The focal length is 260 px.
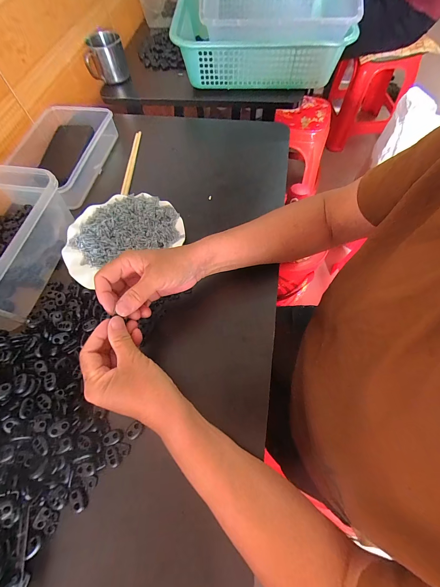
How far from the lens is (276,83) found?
0.602m

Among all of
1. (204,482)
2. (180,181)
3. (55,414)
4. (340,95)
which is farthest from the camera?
(340,95)

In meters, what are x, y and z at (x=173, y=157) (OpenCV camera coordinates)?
(-0.111, -0.324, 0.626)

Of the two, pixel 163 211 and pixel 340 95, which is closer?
pixel 163 211

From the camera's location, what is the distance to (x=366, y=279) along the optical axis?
28.6 cm

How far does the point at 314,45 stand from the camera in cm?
52.2

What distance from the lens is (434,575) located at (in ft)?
0.492

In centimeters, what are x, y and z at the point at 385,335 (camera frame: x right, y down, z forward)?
(14.5, 3.7, 23.1)

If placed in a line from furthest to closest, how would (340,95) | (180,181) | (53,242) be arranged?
(340,95) > (180,181) > (53,242)

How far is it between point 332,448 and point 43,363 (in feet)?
1.129

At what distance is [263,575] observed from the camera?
0.208 meters

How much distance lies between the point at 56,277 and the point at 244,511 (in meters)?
0.408

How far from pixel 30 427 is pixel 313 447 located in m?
0.329

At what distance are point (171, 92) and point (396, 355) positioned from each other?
84.6cm

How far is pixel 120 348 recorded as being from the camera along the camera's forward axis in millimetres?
274

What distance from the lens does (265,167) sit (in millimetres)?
528

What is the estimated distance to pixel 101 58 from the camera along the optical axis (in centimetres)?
64.3

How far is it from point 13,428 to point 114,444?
0.105 metres

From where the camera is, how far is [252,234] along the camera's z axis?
34.5 cm

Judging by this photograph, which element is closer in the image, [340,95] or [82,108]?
[82,108]

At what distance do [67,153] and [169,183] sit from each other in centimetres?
23.1

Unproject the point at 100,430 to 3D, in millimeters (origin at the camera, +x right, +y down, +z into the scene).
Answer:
(-140, 161, 309)

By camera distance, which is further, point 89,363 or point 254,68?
point 254,68
